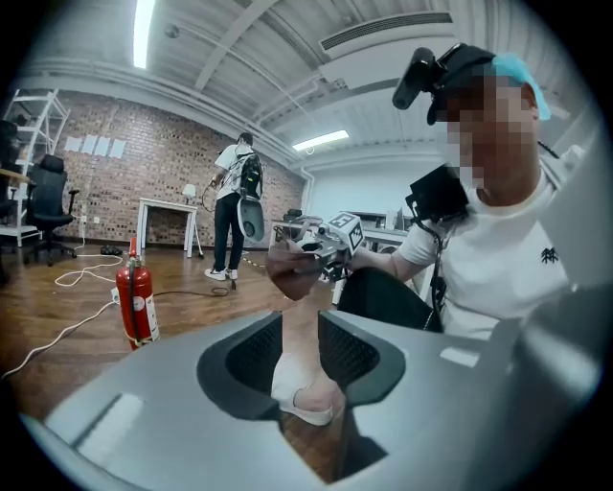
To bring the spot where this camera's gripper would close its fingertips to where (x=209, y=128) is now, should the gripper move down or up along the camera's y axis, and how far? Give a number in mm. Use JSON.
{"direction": "up", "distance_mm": 2087}

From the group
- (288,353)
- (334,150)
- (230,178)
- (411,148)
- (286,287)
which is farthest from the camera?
(334,150)

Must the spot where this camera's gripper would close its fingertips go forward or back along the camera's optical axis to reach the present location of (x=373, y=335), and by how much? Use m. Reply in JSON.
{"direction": "back", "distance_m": 0.042}

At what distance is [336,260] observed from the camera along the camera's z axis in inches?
12.40

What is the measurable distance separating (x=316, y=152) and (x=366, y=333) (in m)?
3.796

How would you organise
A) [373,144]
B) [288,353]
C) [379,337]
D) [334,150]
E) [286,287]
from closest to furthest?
[379,337] → [286,287] → [288,353] → [373,144] → [334,150]

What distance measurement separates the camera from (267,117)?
7.226 ft

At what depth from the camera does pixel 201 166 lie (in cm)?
193.9

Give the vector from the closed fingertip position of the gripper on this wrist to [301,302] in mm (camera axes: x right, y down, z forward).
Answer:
(-45, 408, 993)

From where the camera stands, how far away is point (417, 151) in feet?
6.721

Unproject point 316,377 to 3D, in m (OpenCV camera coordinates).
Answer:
(0.042, 0.526, 0.454)

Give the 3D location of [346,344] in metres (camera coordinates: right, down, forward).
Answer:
(0.025, 0.063, 0.078)

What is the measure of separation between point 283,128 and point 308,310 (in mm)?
3044

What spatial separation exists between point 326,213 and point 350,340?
11.571ft

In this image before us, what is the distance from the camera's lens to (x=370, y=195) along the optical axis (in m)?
2.905

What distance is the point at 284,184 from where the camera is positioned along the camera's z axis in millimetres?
3405

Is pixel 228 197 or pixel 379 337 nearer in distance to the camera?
pixel 379 337

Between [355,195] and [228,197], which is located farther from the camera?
[355,195]

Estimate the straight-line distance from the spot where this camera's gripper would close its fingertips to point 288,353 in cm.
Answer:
63.8

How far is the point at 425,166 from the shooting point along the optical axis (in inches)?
88.10

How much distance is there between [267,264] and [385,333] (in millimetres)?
212

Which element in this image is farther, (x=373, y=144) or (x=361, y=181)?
(x=361, y=181)

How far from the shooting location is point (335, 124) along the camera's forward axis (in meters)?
2.175

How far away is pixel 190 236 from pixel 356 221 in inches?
83.12

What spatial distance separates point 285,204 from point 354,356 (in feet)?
11.992

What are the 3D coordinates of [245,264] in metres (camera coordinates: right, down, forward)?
(-0.837, 0.274, 1.916)

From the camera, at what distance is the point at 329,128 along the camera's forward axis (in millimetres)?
2333
